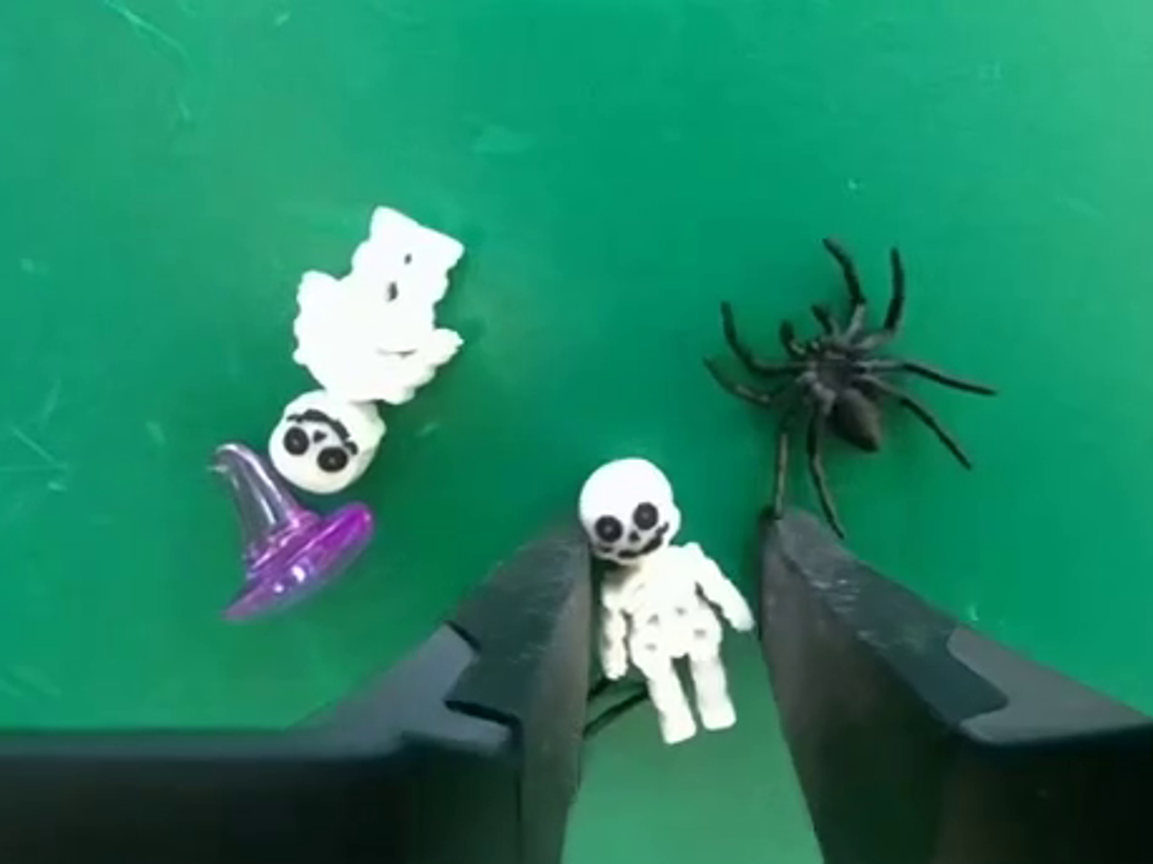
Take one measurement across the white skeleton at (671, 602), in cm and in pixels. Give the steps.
True span ≈ 3.3 cm
Edge pixels: (651, 465), (691, 734)
Apparent span = √((691 - 651)² + (734 - 465)²) = 272 px
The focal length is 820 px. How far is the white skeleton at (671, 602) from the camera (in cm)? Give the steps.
Depth = focal length × true span / apparent span = 820 × 3.3 / 272 = 9.9 cm
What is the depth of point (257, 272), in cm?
9.5
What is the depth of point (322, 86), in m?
0.091
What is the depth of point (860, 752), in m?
0.074
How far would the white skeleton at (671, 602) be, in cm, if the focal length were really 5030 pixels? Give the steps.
Depth = focal length × true span / apparent span = 5030 × 3.3 / 272 = 61.0 cm
